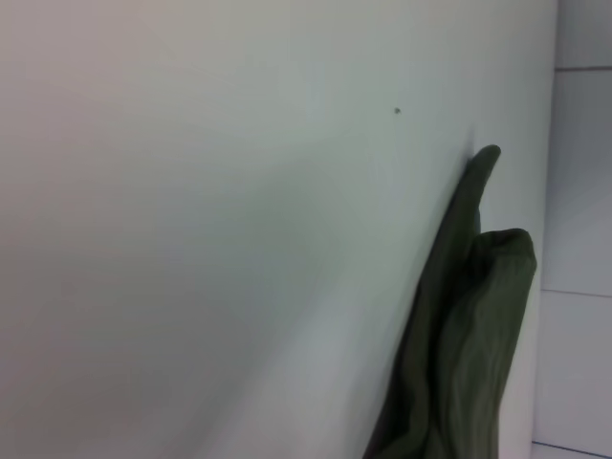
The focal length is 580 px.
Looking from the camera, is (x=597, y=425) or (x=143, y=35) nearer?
(x=143, y=35)

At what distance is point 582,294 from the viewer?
101.7cm

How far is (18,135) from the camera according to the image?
69 mm

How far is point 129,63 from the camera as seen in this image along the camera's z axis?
0.272 feet

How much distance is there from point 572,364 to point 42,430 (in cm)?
116.9

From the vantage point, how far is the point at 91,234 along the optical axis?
0.080 m

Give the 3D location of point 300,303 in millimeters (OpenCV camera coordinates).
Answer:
(0, 18, 145)

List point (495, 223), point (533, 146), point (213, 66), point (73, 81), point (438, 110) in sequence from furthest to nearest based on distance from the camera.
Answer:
point (533, 146)
point (495, 223)
point (438, 110)
point (213, 66)
point (73, 81)

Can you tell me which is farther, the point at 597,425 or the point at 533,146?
the point at 597,425

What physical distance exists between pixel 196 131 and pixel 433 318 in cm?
18.3

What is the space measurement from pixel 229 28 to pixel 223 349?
6.0 cm

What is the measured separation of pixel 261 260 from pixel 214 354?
2.3 cm

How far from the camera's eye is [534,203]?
2.543 feet

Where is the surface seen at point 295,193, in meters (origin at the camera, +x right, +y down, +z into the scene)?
(-0.001, -0.009, 0.135)

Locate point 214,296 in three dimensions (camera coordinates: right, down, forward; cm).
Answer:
(-1.6, 1.2, 10.9)

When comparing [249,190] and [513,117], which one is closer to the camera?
[249,190]

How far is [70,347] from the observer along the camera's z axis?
3.08 inches

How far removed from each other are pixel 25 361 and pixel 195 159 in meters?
0.042

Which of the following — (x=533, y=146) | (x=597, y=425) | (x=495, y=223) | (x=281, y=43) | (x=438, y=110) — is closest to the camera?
(x=281, y=43)

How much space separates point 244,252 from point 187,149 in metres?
0.028

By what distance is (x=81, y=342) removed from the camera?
80mm

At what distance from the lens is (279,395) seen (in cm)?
13.9

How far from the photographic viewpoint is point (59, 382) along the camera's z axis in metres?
0.077
